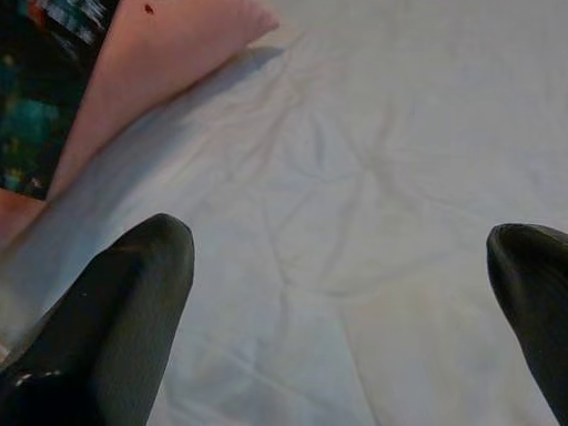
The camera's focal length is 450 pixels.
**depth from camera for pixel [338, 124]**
About 15.6 inches

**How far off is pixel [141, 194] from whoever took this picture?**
About 14.4 inches

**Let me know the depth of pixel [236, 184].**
About 13.9 inches

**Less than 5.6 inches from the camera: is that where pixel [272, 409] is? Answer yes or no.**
No

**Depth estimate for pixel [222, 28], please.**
About 19.1 inches

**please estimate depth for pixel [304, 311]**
About 10.2 inches

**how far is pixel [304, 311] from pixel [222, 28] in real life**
About 13.8 inches

